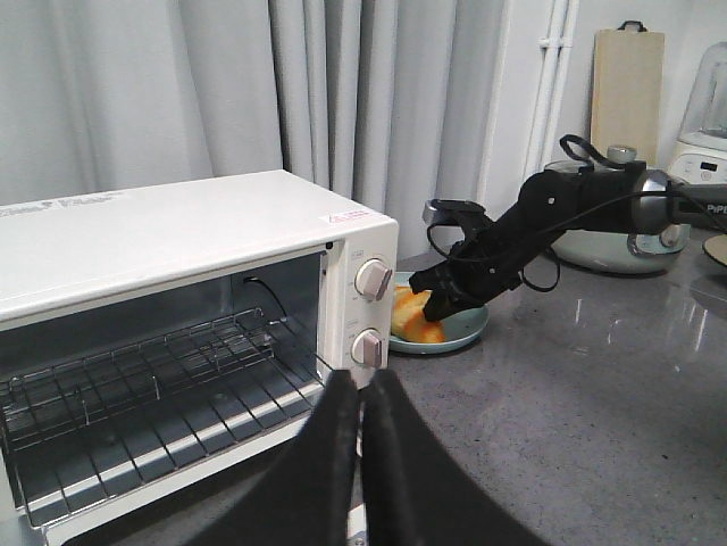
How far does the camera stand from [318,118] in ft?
2.490

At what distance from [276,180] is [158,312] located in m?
0.182

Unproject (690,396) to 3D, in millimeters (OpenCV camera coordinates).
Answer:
(361, 162, 627)

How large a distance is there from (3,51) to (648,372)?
0.745m

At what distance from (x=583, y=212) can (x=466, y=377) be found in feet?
0.736

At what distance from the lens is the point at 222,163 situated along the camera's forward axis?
0.694 metres

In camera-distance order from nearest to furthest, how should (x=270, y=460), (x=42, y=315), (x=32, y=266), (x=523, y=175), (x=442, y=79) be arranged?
1. (x=42, y=315)
2. (x=32, y=266)
3. (x=270, y=460)
4. (x=442, y=79)
5. (x=523, y=175)

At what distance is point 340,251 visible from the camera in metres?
0.479

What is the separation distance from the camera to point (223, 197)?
1.755ft

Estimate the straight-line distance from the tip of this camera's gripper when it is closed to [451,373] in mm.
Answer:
543

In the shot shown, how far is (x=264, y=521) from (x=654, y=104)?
1402 millimetres

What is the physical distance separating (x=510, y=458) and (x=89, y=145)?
1.729 feet

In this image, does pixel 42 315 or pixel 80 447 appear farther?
pixel 80 447

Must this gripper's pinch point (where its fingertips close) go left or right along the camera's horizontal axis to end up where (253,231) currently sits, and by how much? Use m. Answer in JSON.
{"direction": "left", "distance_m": 0.089}

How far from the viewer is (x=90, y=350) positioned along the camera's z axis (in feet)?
1.775

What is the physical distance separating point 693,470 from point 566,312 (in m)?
0.295

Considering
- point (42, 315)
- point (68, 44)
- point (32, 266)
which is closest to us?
point (42, 315)

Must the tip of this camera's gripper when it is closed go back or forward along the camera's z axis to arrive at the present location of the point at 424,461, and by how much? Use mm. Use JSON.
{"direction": "back", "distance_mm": 38}

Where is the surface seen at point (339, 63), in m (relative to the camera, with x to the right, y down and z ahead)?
(-0.034, -0.253, 0.760)

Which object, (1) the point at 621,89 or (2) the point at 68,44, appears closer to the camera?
(2) the point at 68,44

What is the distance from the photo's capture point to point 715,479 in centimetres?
51.3

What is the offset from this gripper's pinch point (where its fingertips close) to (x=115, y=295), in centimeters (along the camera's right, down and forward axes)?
(-15.9, -0.4, 24.5)

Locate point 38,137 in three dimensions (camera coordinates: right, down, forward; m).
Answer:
(-0.310, -0.108, 0.538)

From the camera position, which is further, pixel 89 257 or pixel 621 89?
pixel 621 89

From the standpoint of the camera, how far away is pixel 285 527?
0.063 meters

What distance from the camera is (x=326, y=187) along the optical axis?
80.3cm

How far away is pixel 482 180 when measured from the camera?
1.061m
